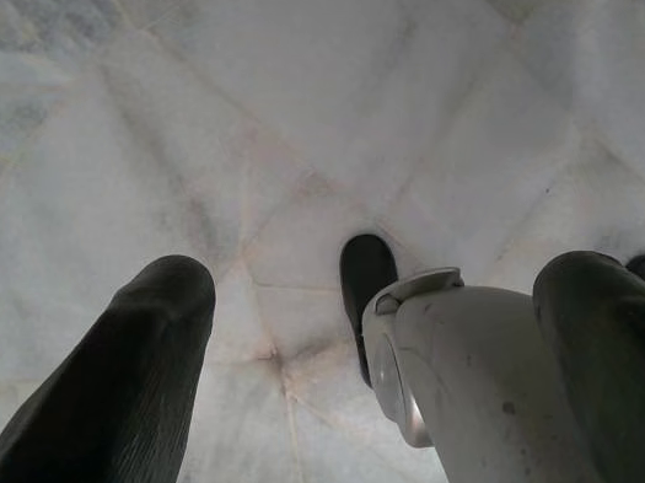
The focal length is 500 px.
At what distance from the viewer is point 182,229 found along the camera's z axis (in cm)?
60.9

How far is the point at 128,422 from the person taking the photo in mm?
61

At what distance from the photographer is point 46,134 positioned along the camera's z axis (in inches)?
24.20

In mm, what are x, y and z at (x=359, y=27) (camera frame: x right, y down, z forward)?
(43, -249, 584)

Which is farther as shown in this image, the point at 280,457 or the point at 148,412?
the point at 280,457

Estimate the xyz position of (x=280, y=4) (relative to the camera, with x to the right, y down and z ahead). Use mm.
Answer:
(-49, -276, 588)

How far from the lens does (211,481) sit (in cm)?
62.0

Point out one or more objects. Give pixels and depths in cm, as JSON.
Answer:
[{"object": "marble floor", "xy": [312, 109], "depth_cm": 59.1}]

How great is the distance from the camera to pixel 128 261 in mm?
616

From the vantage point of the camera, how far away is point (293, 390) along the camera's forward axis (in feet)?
1.99

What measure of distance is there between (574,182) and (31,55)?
2.175 ft

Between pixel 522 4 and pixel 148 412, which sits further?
pixel 522 4

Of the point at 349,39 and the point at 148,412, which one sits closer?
the point at 148,412

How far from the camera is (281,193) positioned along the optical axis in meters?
0.60

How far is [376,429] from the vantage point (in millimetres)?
601

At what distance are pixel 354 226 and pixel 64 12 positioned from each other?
1.402 feet

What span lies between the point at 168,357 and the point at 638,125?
0.65 meters

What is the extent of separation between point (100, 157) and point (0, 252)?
0.17 m
